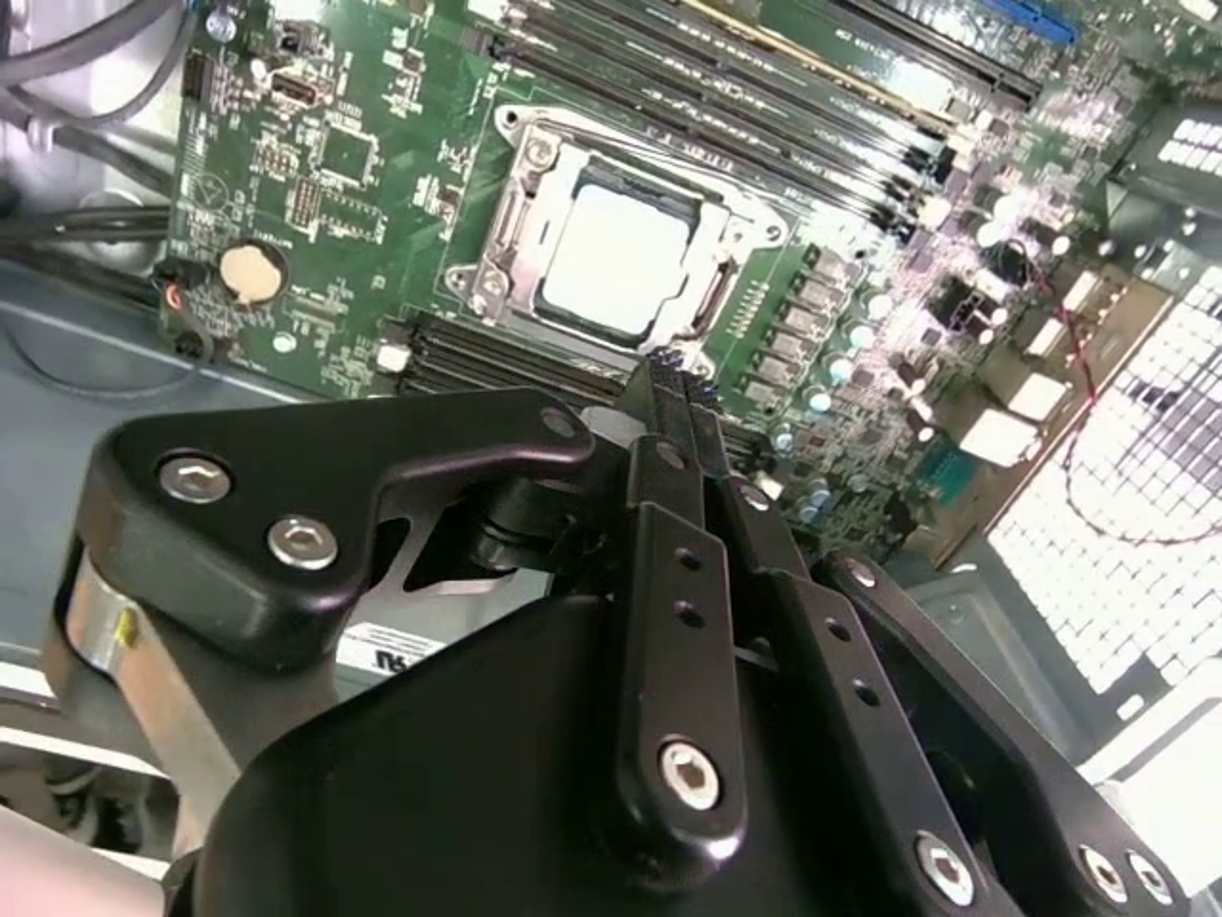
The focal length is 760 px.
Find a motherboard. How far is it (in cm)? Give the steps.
Position in the image: (833, 201)
Edges: (176, 277), (1096, 277)
Apparent size = 1096 − 176 = 920 px
True size ≈ 30.6 cm
Distance = focal length × true size ÷ apparent size = 760 × 30.6 ÷ 920 = 25.3 cm
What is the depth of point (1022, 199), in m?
0.251
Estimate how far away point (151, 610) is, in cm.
7.1
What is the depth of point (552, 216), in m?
0.246
